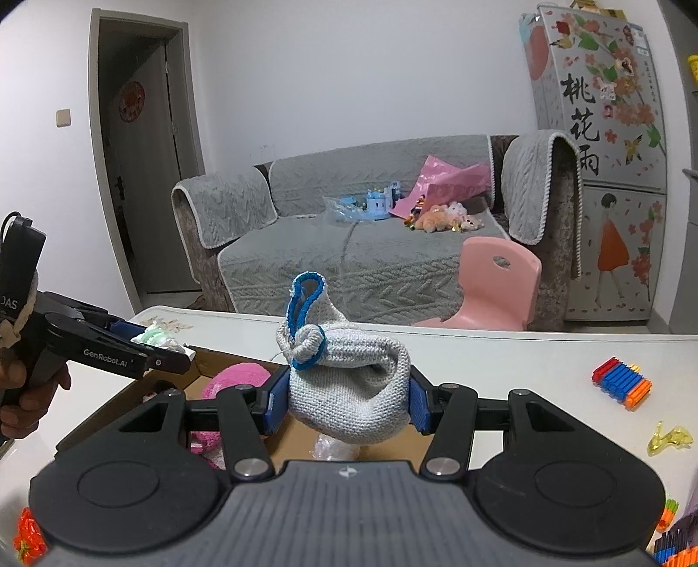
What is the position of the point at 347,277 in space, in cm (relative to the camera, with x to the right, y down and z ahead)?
(0.0, -6.9, 109.4)

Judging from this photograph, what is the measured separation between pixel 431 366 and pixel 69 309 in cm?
36.8

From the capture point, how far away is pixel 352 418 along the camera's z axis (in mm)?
115

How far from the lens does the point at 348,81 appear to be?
140.4cm

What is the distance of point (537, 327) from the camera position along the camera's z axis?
961 mm

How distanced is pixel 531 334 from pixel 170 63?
2393mm

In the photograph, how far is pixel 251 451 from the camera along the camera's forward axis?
63 mm

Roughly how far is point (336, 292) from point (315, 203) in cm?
65.7

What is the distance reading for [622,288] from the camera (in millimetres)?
932

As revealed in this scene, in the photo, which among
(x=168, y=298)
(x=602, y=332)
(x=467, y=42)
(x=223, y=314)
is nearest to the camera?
(x=223, y=314)

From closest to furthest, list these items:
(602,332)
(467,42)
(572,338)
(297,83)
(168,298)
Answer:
(572,338) < (602,332) < (467,42) < (297,83) < (168,298)

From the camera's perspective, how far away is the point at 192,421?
0.085 m

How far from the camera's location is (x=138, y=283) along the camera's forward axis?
7.701ft

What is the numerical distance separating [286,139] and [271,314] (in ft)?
3.336

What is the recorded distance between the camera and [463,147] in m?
1.278

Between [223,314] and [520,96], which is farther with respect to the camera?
[520,96]

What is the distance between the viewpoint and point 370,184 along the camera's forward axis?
1.462m

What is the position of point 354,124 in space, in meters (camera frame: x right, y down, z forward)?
(0.039, -0.885, 1.495)

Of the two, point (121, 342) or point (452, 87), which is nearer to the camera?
point (121, 342)

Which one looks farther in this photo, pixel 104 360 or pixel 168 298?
pixel 168 298

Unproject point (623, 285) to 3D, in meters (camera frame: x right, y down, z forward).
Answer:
(1.074, -0.050, 0.926)

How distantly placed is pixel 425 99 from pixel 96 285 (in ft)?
5.932

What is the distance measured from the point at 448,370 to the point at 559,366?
130 mm
